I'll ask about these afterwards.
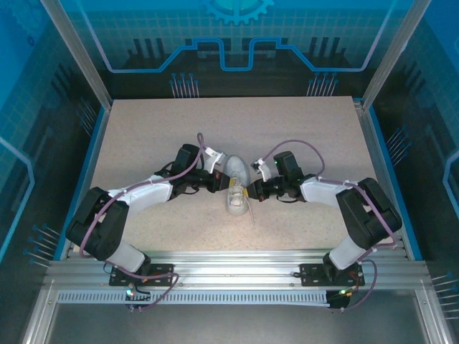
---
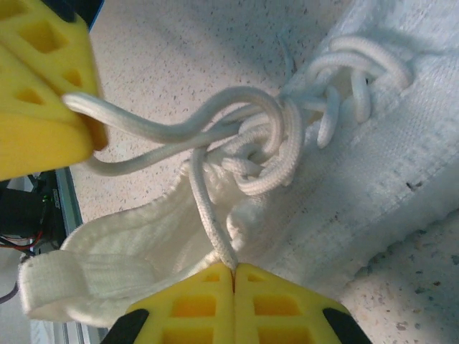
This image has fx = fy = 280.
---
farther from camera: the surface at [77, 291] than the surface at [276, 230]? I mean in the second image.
No.
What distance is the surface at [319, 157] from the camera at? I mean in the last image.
Depth: 0.103 meters.
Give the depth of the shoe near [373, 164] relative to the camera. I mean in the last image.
Looks like 0.104 meters.
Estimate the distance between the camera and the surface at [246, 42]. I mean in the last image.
About 0.219 meters from the camera.
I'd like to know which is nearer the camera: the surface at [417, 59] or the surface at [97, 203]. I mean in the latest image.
The closer one is the surface at [417, 59].
